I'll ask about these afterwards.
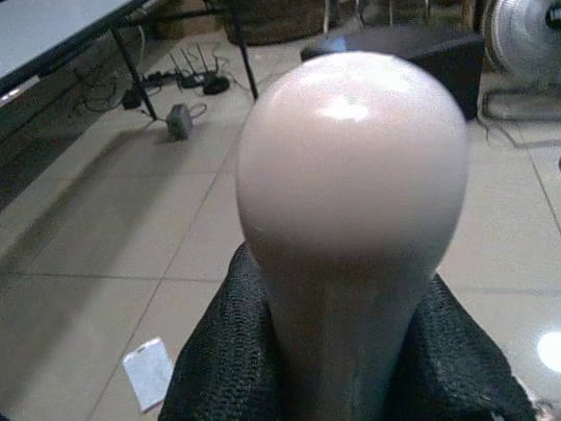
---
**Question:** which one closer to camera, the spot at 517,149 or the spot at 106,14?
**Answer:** The spot at 106,14

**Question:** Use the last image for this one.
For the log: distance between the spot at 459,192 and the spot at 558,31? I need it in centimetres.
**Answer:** 151 centimeters

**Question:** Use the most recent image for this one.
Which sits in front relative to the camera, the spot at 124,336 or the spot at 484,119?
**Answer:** The spot at 124,336

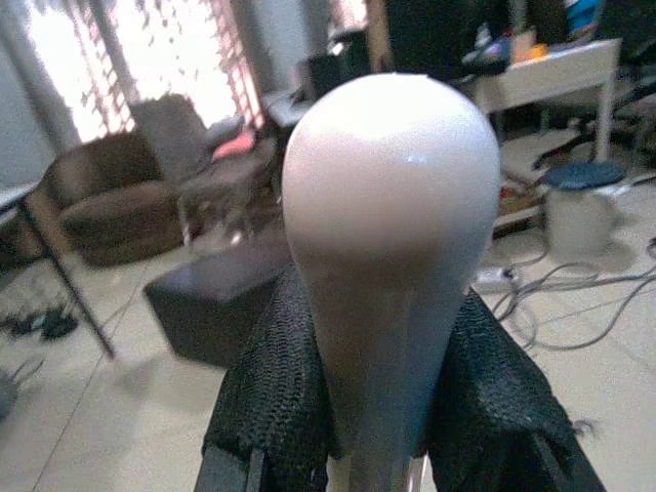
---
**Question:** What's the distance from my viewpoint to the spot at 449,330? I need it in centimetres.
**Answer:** 6 centimeters

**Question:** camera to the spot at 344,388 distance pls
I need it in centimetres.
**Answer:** 6 centimeters

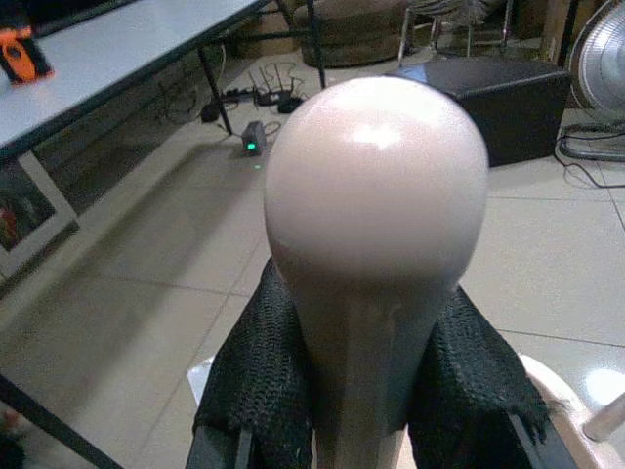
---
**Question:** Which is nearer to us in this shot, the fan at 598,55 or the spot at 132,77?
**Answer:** The spot at 132,77

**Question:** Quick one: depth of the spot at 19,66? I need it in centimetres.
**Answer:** 75 centimeters

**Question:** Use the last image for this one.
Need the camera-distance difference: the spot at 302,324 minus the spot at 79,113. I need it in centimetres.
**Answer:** -55 centimeters

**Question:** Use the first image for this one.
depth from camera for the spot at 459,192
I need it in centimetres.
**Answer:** 6 centimeters

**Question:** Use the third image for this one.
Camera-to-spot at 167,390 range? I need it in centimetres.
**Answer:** 92 centimeters

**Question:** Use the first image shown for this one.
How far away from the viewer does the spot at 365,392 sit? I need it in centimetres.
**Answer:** 6 centimeters

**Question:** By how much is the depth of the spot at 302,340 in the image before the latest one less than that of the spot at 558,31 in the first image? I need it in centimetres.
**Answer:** 117 centimeters

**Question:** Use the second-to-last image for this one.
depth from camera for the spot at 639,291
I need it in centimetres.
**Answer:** 118 centimeters

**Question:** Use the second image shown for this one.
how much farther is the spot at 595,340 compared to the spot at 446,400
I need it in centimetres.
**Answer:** 100 centimeters

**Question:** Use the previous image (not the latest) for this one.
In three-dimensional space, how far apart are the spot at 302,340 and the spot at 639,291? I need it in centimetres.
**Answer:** 142 centimeters

